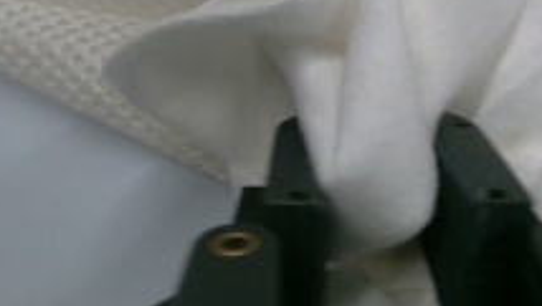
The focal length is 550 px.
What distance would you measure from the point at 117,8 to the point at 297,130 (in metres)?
0.06

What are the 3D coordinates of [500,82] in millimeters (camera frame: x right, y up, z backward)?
(43, 13, -99)

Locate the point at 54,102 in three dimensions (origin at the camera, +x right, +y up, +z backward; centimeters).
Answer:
(-4.6, 1.1, -12.0)

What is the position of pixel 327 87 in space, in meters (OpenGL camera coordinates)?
(0.010, 0.011, -0.091)

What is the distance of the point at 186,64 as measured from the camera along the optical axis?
0.10 meters

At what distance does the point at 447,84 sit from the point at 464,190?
0.03 m

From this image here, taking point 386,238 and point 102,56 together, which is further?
point 102,56

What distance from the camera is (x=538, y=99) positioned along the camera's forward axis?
10.1cm

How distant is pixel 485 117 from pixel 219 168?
53 mm

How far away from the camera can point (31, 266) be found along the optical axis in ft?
0.37

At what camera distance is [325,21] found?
0.305 feet

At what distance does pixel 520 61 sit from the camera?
9.9 centimetres

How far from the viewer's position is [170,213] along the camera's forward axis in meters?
0.10

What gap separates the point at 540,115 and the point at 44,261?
0.10 m

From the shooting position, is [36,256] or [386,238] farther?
[36,256]

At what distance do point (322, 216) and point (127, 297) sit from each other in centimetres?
5.0

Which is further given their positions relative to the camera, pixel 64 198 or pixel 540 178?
pixel 64 198

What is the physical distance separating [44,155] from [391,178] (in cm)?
8.3

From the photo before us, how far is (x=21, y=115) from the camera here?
0.12m

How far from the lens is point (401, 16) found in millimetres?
85

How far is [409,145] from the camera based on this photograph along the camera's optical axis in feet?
0.27
